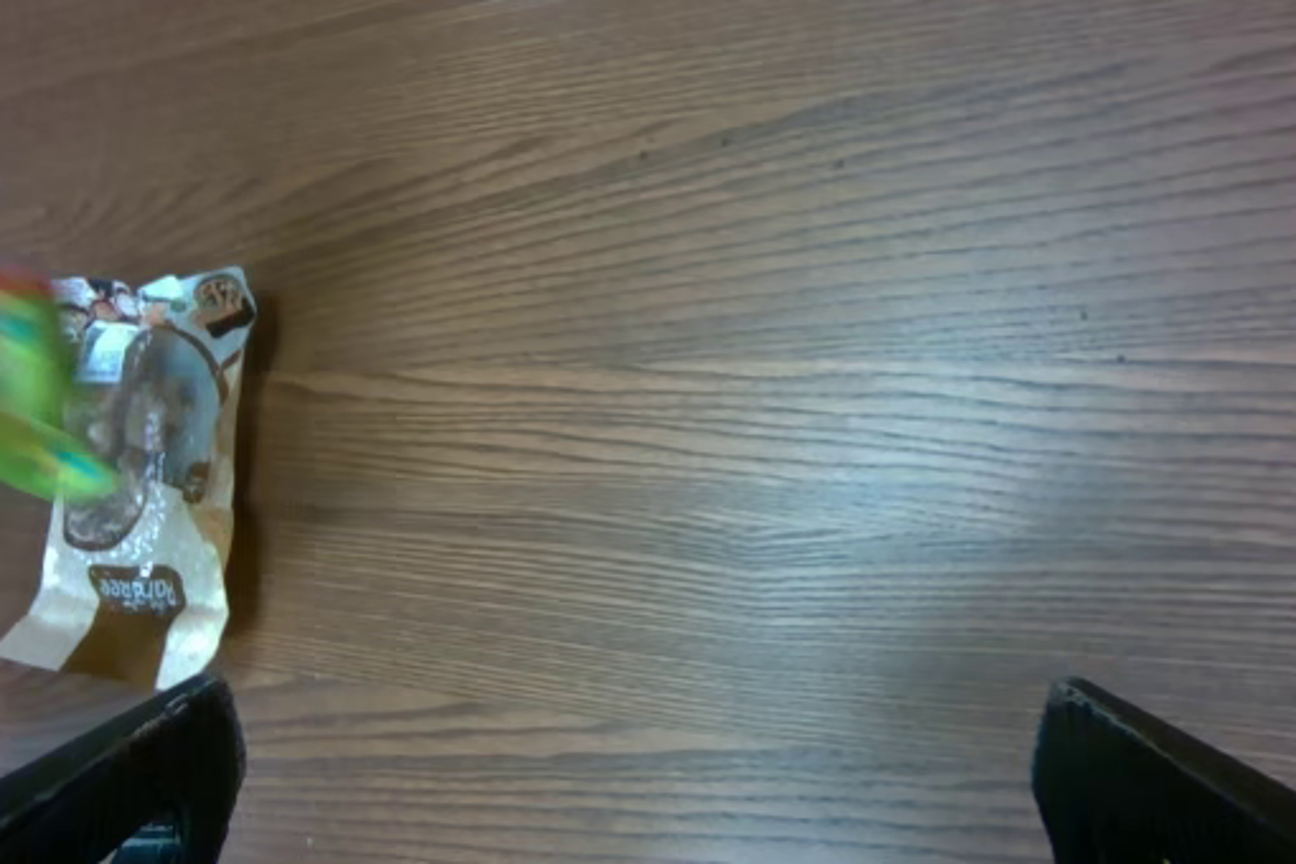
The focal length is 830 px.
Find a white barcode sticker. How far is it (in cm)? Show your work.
Position in the image: (108, 341)
Edge pixels: (91, 383), (116, 325)
Size in pixels = √((116 − 91)² + (383 − 325)²) = 63 px
Actual size ≈ 3.6 cm
Depth = focal length × actual size ÷ size in pixels = 830 × 3.6 ÷ 63 = 47.4 cm
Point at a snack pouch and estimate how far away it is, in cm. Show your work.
Position in the image: (123, 621)
Edge pixels: (105, 674), (168, 277)
Size in pixels = √((168 − 105)² + (674 − 277)²) = 402 px
Actual size ≈ 22.5 cm
Depth = focal length × actual size ÷ size in pixels = 830 × 22.5 ÷ 402 = 46.5 cm
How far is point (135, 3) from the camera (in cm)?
54.7
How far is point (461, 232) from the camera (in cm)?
43.3
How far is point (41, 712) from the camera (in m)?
0.500
